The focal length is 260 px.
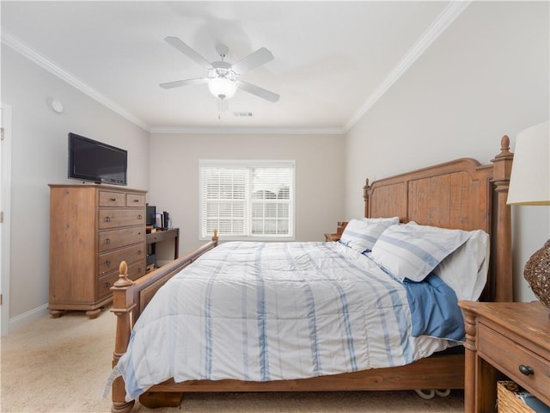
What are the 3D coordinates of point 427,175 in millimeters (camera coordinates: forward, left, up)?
(2088, -1211, 242)

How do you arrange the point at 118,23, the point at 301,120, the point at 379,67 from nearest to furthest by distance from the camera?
the point at 118,23 < the point at 379,67 < the point at 301,120

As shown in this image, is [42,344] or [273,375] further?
[42,344]

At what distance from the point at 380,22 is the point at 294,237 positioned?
3435 millimetres

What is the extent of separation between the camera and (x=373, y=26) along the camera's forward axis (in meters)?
2.05

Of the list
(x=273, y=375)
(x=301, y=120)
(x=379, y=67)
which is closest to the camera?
(x=273, y=375)

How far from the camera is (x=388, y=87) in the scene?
9.56 feet

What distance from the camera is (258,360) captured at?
134 centimetres

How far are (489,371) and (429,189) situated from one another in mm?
1327

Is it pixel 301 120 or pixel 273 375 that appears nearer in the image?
pixel 273 375

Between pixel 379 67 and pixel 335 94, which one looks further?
pixel 335 94

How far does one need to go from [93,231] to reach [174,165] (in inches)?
90.2

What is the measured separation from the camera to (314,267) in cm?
193

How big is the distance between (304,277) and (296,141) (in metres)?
3.49

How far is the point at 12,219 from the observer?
2363 mm

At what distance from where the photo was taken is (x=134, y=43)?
2285 millimetres

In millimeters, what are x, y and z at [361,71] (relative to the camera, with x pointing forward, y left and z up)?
(2729, -896, 1395)

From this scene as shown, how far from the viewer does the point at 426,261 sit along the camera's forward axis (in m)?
1.53

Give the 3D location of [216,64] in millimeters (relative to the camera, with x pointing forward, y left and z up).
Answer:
(2207, 487, 1194)

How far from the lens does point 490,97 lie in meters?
1.59

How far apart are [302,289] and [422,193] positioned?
55.3 inches

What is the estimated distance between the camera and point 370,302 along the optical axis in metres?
1.40

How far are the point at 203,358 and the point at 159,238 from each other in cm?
308
